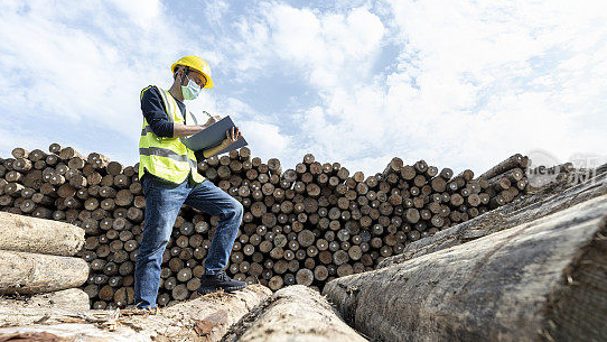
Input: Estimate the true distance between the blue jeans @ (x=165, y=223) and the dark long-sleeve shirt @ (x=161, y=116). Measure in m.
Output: Just about 0.73 metres.
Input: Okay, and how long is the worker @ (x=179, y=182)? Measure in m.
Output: I'd put the worker @ (x=179, y=182) at 1.71 metres.
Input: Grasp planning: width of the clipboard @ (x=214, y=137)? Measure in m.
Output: I'd say 0.21 metres.
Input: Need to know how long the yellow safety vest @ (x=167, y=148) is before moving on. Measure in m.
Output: Best guess, 0.68 metres.
